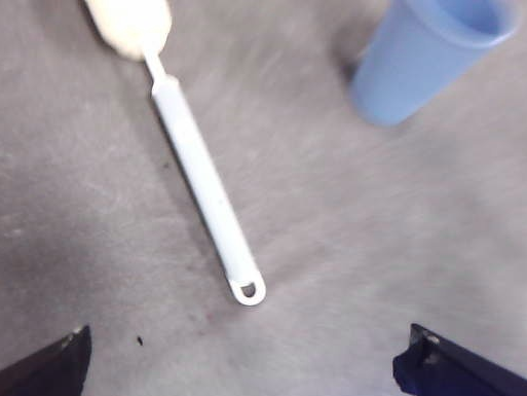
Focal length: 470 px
Q: Using pixel coordinates with the origin at the top-left corner, does the cup at (418, 62) have a smaller x value than the brush at (208, 194)?
A. yes
B. no
A: B.
Q: Turn this photo 90° to the right: does the cup at (418, 62) end up above or below the brush at (208, 194)?
A. above
B. below
A: B.
Q: With image rows numbered from the top starting at zero, is the row number of the cup at (418, 62) smaller than that of the brush at (208, 194)?
A. no
B. yes
A: B.
